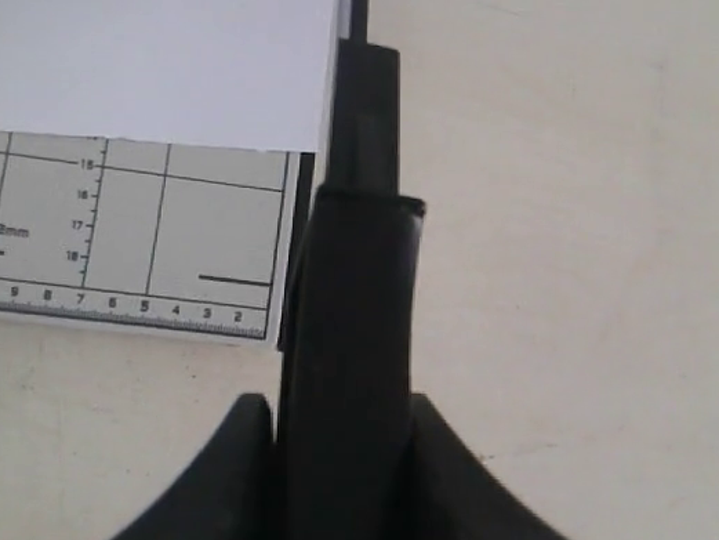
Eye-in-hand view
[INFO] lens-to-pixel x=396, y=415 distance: 8.9 centimetres
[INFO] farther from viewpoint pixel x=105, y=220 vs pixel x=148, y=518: pixel x=105, y=220
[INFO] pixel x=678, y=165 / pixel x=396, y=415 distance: 25.2 centimetres
